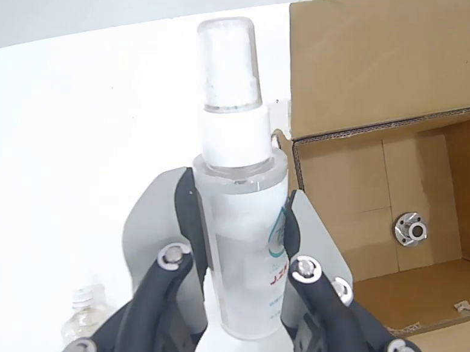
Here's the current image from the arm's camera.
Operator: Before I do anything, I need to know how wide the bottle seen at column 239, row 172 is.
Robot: Around 34 mm across.
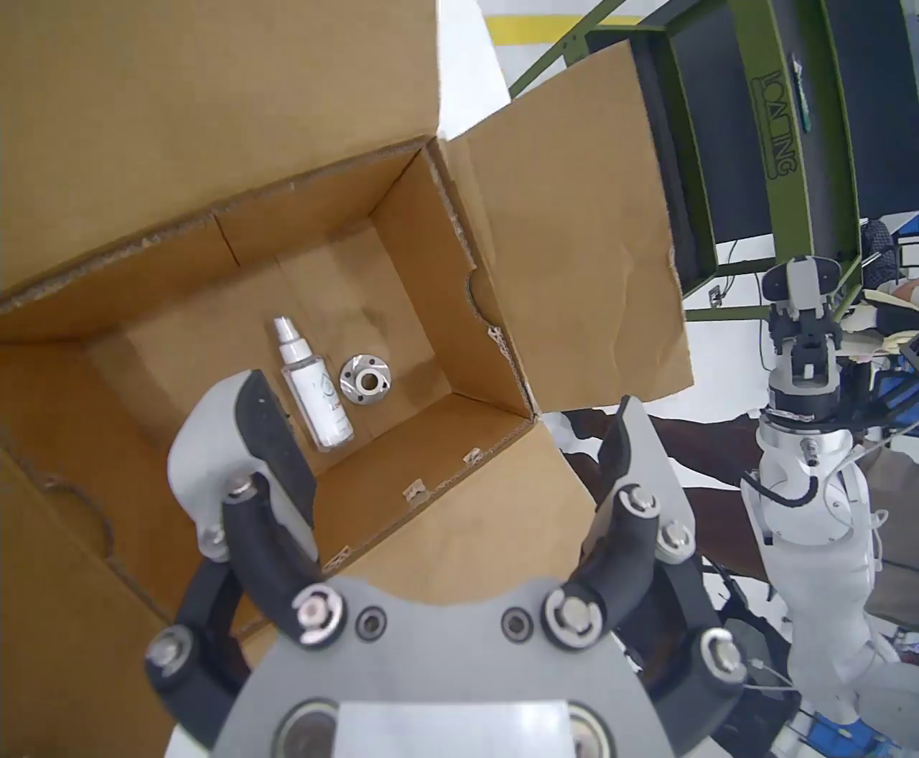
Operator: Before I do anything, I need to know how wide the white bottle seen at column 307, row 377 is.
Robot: Around 34 mm across.
